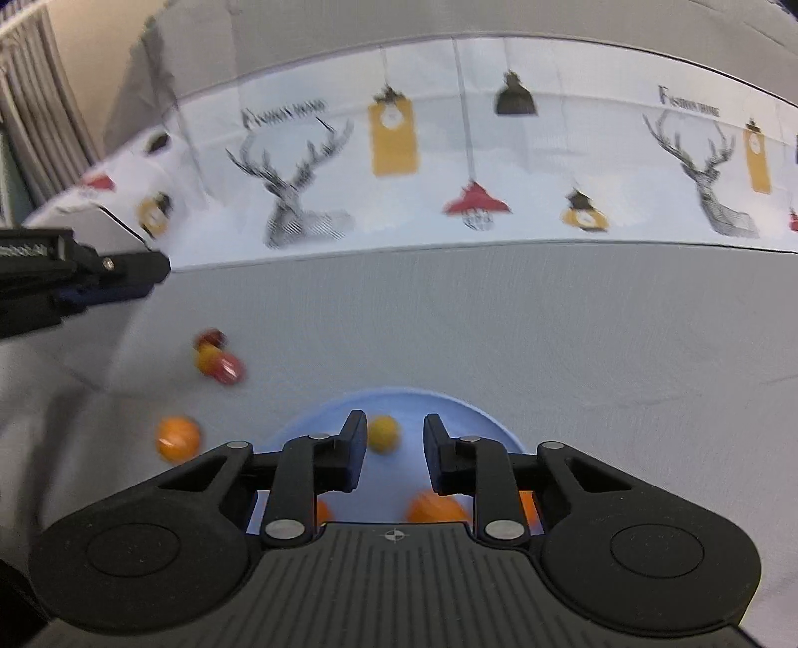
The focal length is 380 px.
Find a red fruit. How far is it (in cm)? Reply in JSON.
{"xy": [228, 372], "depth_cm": 31.0}
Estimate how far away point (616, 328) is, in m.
0.298
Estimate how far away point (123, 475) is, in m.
0.265
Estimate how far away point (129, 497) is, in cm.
5.6
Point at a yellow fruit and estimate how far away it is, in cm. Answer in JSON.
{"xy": [383, 428], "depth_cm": 24.9}
